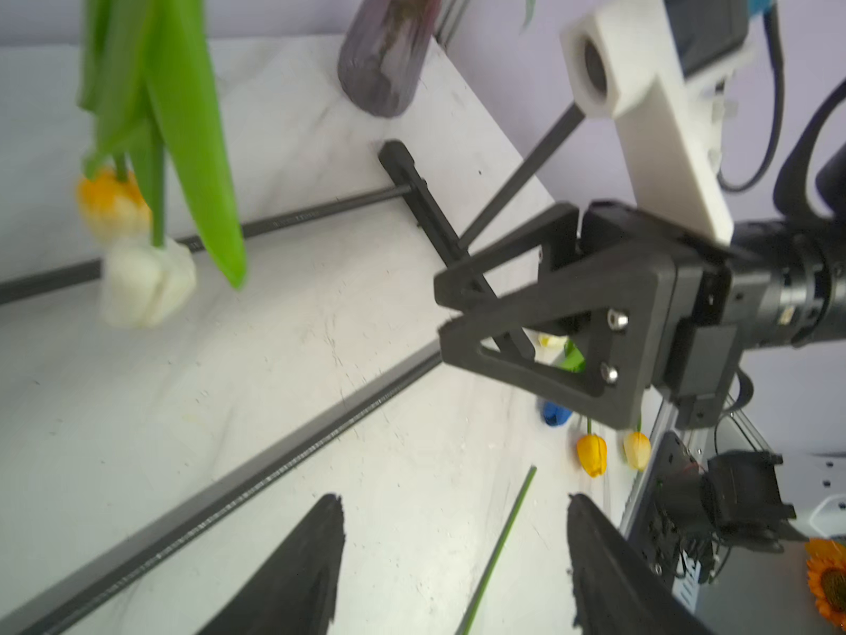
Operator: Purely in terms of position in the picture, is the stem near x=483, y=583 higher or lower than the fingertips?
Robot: lower
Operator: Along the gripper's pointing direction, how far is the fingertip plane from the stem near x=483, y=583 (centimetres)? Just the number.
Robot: 12.3
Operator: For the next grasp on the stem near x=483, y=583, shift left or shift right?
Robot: right
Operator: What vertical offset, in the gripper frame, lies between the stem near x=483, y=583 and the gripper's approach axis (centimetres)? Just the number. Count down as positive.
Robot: +26.4
